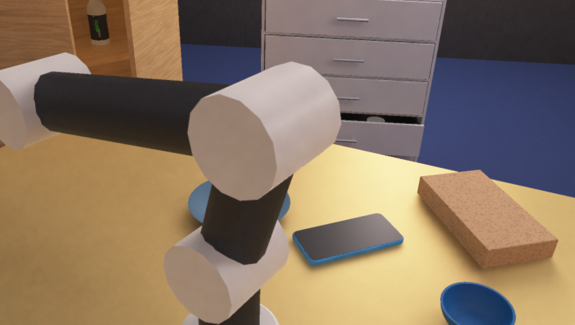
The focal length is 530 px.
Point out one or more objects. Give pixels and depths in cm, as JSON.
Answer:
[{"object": "box", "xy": [486, 219], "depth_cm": 74.2}, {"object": "phone", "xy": [346, 238], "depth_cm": 73.0}]

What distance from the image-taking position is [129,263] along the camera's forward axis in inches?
26.81

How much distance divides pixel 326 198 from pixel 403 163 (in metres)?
0.188

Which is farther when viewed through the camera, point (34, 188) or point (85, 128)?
point (34, 188)

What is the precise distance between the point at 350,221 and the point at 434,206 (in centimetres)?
14.0

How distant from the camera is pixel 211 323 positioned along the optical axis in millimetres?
500

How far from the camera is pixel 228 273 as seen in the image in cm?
44.3

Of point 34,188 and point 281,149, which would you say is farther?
point 34,188

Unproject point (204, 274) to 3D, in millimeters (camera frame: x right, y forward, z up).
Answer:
(-71, 450, -96)

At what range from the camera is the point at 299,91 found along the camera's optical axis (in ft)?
1.252

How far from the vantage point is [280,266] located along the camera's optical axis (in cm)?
50.8

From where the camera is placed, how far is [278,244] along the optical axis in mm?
492

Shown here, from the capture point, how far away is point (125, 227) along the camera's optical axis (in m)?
0.747

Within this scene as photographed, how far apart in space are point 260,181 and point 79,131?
22.2 centimetres

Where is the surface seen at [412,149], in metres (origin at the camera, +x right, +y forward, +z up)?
(0.481, 2.022, 0.048)

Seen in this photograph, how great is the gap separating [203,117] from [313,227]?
1.337ft

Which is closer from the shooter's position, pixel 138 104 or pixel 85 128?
pixel 138 104

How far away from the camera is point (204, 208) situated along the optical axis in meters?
0.778
